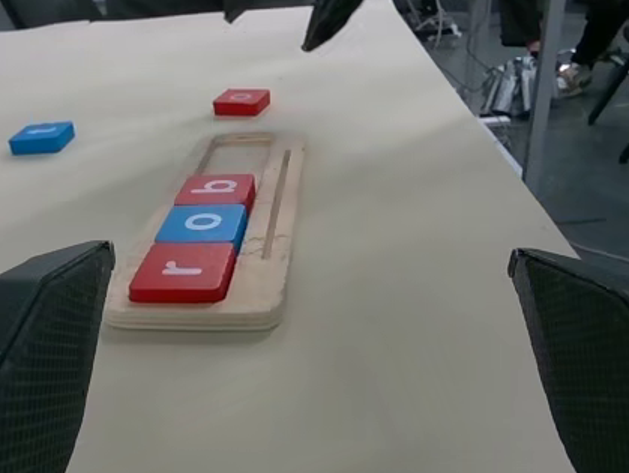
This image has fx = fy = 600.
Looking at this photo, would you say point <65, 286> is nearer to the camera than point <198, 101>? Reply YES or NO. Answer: YES.
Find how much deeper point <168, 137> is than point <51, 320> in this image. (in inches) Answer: 10.8 inches.
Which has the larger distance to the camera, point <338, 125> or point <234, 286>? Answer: Point <338, 125>.
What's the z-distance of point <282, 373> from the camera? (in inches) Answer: 6.7 inches.
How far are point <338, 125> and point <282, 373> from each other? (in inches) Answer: 8.1 inches.
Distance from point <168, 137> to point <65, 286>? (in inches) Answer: 11.0 inches.
